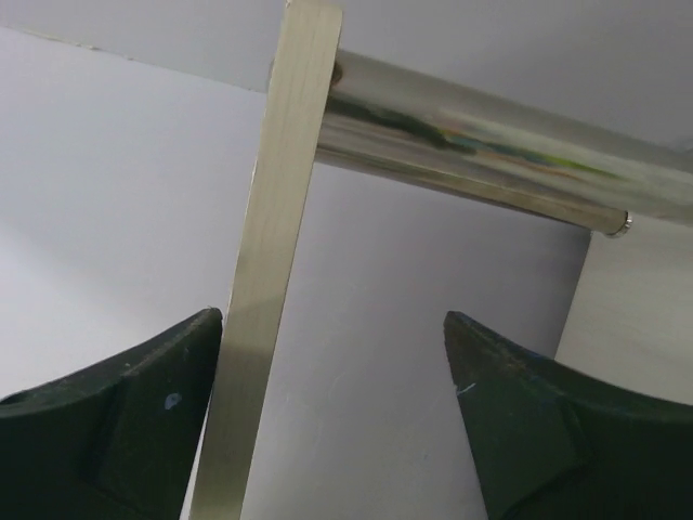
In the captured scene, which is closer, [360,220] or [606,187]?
[606,187]

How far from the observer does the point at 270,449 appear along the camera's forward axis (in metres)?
0.398

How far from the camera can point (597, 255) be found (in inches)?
16.86

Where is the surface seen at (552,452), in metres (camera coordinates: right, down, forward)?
(0.039, 0.035, 0.077)

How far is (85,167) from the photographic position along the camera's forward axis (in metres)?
0.371

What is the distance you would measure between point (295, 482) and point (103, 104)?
0.390 meters

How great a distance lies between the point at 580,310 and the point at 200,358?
0.430 meters

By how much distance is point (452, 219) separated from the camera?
1.451 feet

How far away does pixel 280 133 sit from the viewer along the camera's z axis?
0.114m

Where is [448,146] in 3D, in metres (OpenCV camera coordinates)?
(0.036, -0.038, 0.136)

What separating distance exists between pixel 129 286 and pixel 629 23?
411 mm

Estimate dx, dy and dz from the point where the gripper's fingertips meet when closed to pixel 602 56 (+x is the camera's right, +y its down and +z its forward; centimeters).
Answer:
(17.5, -15.4, 12.6)

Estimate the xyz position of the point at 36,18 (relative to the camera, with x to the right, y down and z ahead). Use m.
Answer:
(-0.248, -0.201, 0.345)

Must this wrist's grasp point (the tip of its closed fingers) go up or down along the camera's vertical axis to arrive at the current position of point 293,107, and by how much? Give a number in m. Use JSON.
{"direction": "up", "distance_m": 0.060}

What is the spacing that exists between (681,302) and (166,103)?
472mm

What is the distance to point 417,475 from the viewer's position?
1.406 feet

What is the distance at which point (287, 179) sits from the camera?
0.381 feet

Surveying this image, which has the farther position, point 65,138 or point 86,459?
point 65,138

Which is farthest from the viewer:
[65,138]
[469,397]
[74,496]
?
[65,138]

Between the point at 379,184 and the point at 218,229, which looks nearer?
the point at 218,229

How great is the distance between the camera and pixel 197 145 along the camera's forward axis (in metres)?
0.391

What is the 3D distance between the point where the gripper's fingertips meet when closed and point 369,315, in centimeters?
27.6

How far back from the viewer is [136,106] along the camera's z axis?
0.381 m

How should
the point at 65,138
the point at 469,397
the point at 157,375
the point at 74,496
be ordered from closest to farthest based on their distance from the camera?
the point at 74,496 → the point at 157,375 → the point at 469,397 → the point at 65,138

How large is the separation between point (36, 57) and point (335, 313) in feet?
1.145

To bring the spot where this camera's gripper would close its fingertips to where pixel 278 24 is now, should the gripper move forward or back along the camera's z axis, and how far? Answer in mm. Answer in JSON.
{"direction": "forward", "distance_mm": 148}

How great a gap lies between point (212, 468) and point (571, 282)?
1.499 feet
